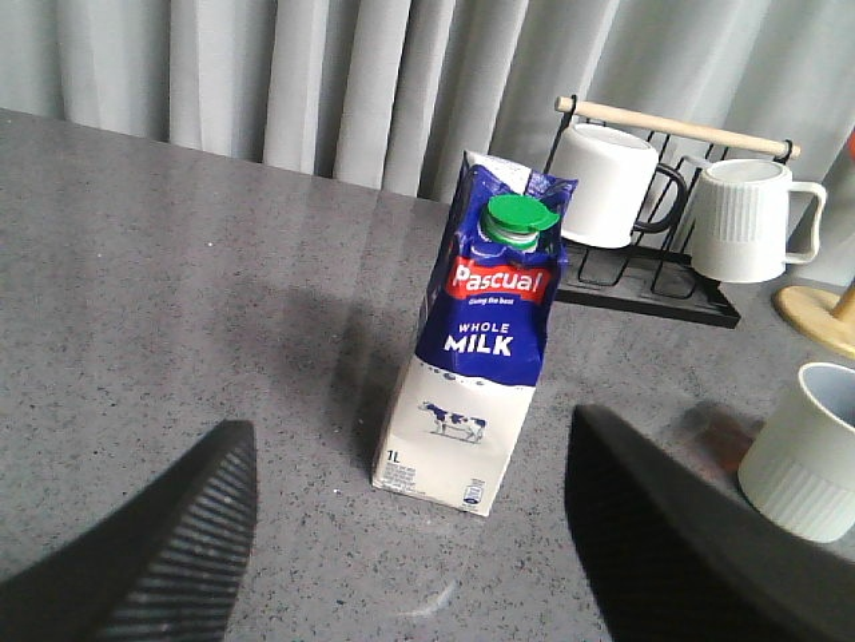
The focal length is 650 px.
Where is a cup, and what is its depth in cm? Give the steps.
Pixel: (740, 197)
Endpoints: (751, 282), (756, 159)
Span in pixels = √((756 − 751)² + (282 − 159)²) = 123 px
Actual span ≈ 11.4 cm
Distance from the camera = focal length × actual span ÷ span in pixels = 650 × 11.4 ÷ 123 = 60.2 cm
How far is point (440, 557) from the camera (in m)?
0.374
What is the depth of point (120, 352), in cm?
45.5
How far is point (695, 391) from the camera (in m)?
0.565
